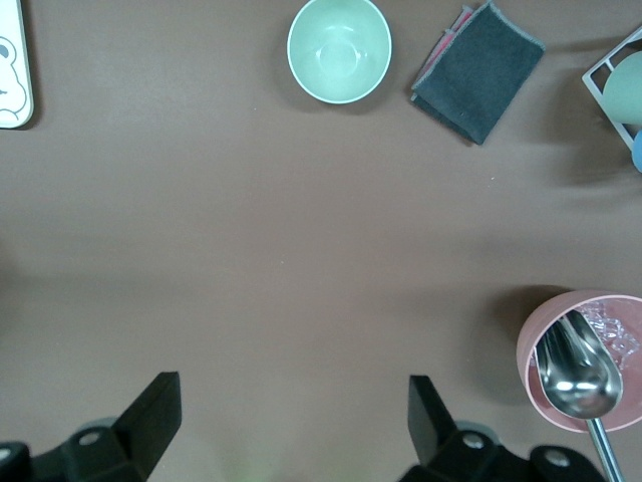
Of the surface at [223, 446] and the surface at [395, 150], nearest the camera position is the surface at [395, 150].
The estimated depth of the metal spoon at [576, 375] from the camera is 52.0 centimetres.
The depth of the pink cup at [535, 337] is 48.5 centimetres.
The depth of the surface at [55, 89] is 50.3 centimetres.
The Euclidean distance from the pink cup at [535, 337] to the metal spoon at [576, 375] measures 10.2 centimetres.
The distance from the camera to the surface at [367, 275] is 55.9 centimetres.
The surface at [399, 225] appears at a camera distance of 54.1 centimetres.
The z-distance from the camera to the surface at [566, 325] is 51.8 centimetres.
